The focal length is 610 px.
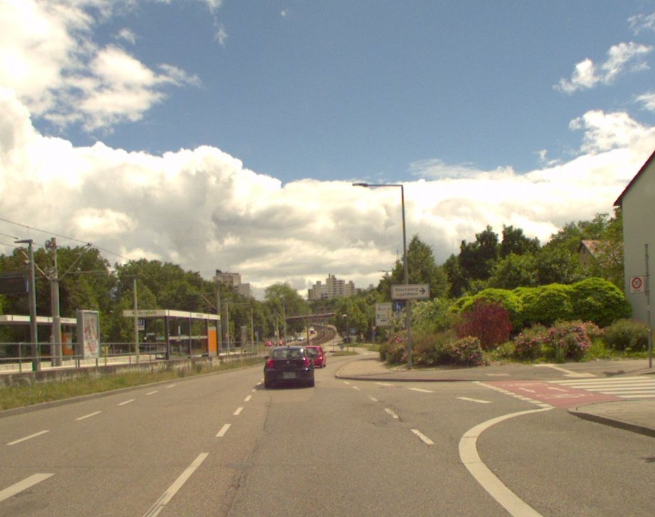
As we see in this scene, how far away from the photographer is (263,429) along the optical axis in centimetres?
1061

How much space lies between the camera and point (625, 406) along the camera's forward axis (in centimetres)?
1173

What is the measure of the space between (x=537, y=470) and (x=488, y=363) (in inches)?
745

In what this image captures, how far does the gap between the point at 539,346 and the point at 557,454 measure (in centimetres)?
1932

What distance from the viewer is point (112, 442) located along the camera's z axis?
30.2ft

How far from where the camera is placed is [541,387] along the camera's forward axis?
56.1ft

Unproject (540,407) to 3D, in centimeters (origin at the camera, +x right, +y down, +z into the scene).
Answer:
(444, 314, 1276)

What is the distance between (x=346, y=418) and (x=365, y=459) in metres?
4.28

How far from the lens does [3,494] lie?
5924mm

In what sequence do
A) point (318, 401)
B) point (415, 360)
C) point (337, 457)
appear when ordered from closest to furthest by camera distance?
point (337, 457) < point (318, 401) < point (415, 360)

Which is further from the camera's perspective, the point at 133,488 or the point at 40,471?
the point at 40,471

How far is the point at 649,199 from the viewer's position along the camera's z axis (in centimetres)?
4476

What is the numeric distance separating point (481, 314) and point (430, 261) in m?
24.5

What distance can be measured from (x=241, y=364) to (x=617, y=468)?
33372mm

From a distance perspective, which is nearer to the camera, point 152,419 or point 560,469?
point 560,469

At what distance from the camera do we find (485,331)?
91.6 feet

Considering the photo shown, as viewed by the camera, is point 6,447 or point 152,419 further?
point 152,419

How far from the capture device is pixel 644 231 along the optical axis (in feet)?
149

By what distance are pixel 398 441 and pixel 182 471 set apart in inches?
140

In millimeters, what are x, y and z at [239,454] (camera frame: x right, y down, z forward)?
(-1250, 2716, 8182)

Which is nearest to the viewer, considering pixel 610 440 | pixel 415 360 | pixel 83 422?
pixel 610 440

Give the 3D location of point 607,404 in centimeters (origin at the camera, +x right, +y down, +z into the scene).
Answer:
(564, 295, 1234)

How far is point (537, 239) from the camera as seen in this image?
68305 millimetres
